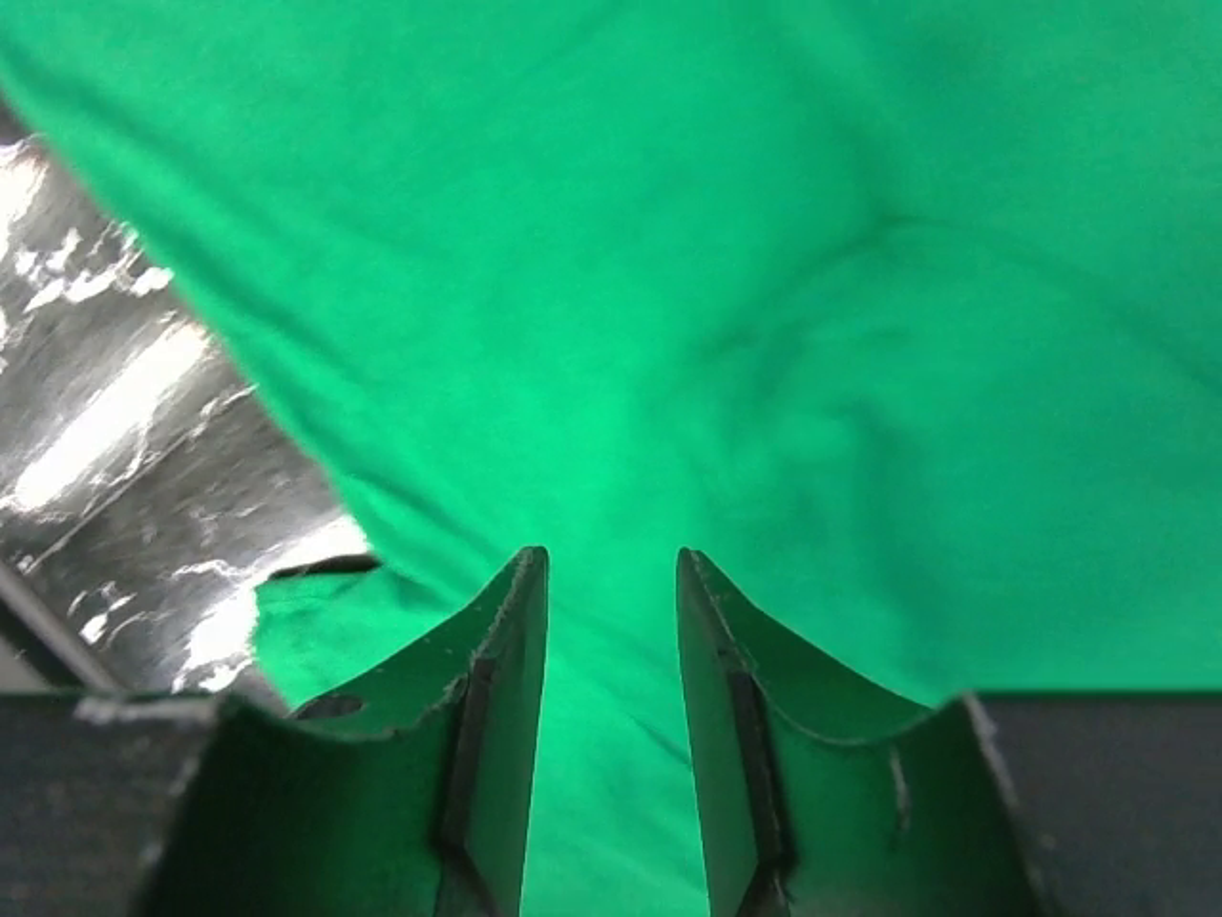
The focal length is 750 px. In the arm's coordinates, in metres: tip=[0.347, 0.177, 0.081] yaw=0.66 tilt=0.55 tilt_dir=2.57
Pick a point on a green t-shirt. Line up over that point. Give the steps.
Green t-shirt: pixel (829, 295)
Going straight down, the gripper lands at: (662, 448)
Offset right in the image ≈ 0.043 m
Offset up in the image ≈ 0.044 m
Image right, in the arm's axes = (cos(yaw), sin(yaw)) = (cos(0.66), sin(0.66)) = (0.790, 0.613)
Image up, in the arm's axes = (-sin(yaw), cos(yaw)) = (-0.613, 0.790)
Move = offset right × image right + offset up × image up = 0.043 × (0.790, 0.613) + 0.044 × (-0.613, 0.790) = (0.007, 0.061) m
Target = tip + move = (0.347, 0.177) + (0.007, 0.061) = (0.354, 0.238) m
Length of the move = √(0.007² + 0.061²) = 0.061 m
Lined up before moving (within 0.02 m)? 0.061 ≥ 0.02, so no
